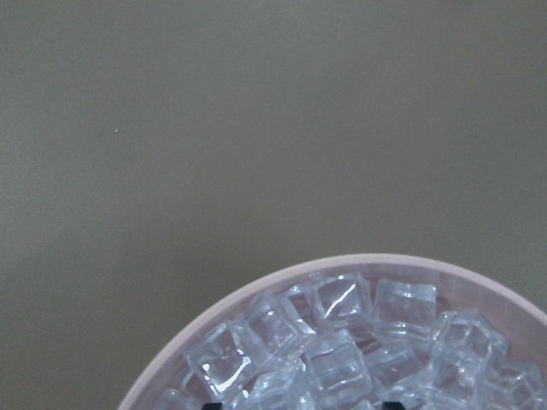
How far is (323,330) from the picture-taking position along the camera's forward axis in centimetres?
19.1

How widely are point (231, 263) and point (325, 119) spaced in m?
0.106

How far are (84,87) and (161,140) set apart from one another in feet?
0.186

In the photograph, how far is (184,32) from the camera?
248 millimetres

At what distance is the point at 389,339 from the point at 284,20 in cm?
20.0

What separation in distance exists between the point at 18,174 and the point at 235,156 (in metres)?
0.126

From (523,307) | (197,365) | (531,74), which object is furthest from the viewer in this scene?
(531,74)

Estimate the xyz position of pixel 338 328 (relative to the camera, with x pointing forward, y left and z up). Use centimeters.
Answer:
(19.2, -3.1, -5.8)

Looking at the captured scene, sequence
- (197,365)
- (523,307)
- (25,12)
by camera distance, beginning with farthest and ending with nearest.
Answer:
(25,12), (523,307), (197,365)

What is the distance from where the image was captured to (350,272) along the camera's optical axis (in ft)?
0.659

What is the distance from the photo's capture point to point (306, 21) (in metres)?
0.255

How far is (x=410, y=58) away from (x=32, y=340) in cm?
28.4

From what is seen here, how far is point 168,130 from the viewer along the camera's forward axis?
24.0cm

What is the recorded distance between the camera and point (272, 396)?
17.9 cm

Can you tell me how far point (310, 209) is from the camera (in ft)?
0.792

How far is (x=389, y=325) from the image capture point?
0.633ft

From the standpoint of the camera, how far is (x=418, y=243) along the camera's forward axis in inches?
9.61

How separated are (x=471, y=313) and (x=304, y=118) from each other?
0.143 m

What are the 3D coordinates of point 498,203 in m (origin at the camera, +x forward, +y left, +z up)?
(0.251, -0.142, 0.002)

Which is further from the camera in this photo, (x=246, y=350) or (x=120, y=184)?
(x=120, y=184)

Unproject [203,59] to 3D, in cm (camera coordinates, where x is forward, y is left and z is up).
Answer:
(24.7, 4.4, 9.2)

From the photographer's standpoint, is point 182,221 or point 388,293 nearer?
point 388,293

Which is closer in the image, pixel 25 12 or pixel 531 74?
pixel 25 12
